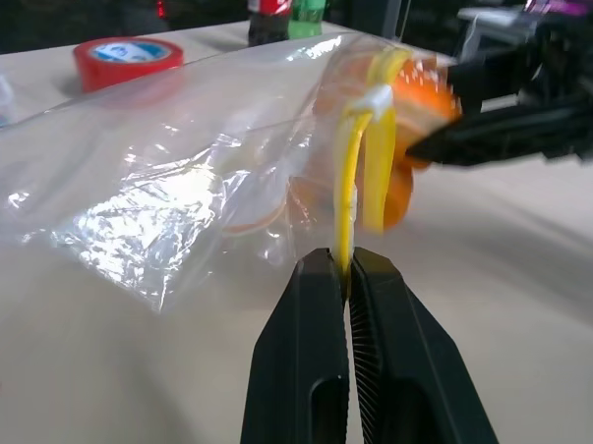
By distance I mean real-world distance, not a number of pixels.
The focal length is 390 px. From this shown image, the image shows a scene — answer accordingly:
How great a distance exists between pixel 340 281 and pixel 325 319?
22 millimetres

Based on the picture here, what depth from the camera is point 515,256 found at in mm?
246

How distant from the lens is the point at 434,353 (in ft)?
0.204

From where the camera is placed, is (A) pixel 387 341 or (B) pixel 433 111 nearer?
(A) pixel 387 341

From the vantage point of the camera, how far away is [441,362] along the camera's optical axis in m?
0.061

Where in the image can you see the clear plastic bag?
(184, 175)

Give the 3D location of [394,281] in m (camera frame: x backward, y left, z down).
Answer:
(-0.076, -0.019, 0.012)

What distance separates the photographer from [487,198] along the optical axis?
29.7 centimetres

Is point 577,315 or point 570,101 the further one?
point 577,315

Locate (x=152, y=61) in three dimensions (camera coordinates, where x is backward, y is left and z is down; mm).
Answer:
(-383, 142, -159)

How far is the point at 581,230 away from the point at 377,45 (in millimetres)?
220

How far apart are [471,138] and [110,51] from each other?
0.386 meters

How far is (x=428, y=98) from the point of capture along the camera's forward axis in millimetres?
165

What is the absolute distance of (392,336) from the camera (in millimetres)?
63

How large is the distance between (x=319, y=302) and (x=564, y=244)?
0.859 feet

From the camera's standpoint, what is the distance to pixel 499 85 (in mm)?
215

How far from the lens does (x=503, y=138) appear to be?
0.508ft

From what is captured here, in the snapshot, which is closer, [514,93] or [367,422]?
[367,422]
